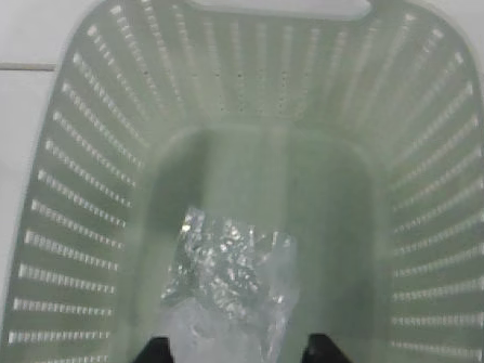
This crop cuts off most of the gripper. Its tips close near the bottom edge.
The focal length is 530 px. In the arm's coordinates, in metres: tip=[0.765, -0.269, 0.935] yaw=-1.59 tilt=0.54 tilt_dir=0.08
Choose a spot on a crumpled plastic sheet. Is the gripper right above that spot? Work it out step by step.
Crumpled plastic sheet: pixel (229, 359)
Where the gripper would land: (246, 322)
Gap right in the image: about -0.009 m
Gap up in the image: about -0.017 m
Image right, in the arm's axes = (cos(yaw), sin(yaw)) = (cos(-1.59), sin(-1.59)) = (-0.019, -1.000)
Image up, in the arm's axes = (-sin(yaw), cos(yaw)) = (1.000, -0.019)
Move = gap right * image right + gap up * image up = -0.009 * (-0.019, -1.000) + (-0.017) * (1.000, -0.019) = (-0.017, 0.009) m
Goal = tip + move = (0.765, -0.269) + (-0.017, 0.009) = (0.748, -0.260) m
Distance to move = sqrt((-0.017)^2 + 0.009^2) = 0.019 m
Lined up (within 0.02 m)? 0.019 < 0.02, so yes
